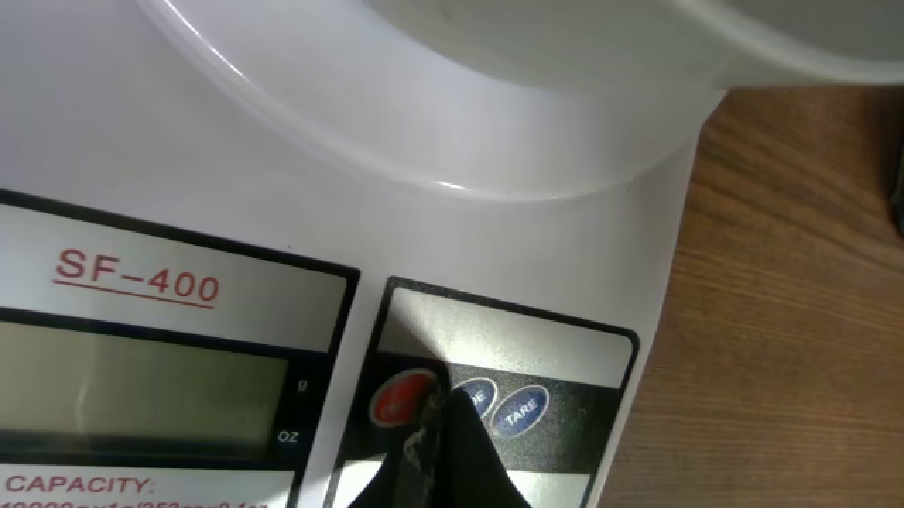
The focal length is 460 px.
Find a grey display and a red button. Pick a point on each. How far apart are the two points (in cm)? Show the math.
Grey display: at (143, 381), depth: about 7.7 cm
Red button: at (399, 402), depth: about 9.5 cm
Difference across the image: about 4.2 cm
Depth difference = 9.5 - 7.7 = 1.8 cm
Total distance = sqrt(difference across the image^2 + depth difference^2) = sqrt(4.2^2 + 1.8^2) = 4.6 cm
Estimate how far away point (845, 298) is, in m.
0.191
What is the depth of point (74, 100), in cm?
6.9
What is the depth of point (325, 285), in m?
0.086
